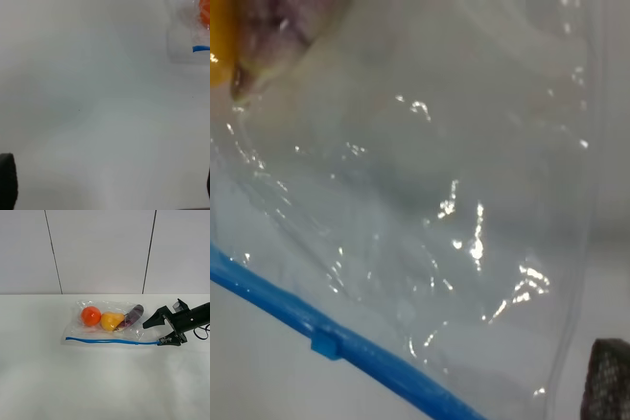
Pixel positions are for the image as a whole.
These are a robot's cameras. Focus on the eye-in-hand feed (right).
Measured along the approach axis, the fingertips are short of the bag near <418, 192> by 92 millimeters.
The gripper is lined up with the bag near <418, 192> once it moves 23 millimeters right and 11 millimeters up.
